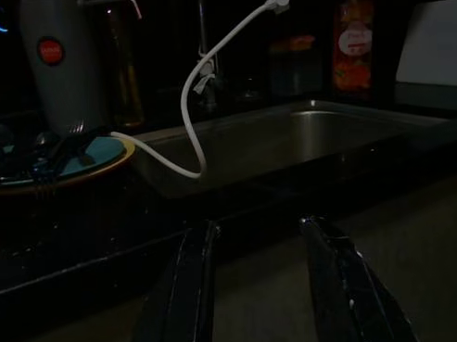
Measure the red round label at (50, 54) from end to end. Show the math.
True span ≈ 4.1 cm
Endpoints: (50, 39), (50, 65)
Span in the image = 65 - 39 = 26 px
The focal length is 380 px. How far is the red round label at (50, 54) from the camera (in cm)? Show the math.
Distance = focal length · true span / span in the image = 380 · 4.1 / 26 = 59.9 cm
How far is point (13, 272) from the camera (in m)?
0.286
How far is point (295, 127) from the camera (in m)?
0.897
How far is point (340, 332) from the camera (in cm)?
7.5
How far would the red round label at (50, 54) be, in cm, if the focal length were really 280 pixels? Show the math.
Distance = focal length · true span / span in the image = 280 · 4.1 / 26 = 44.2 cm
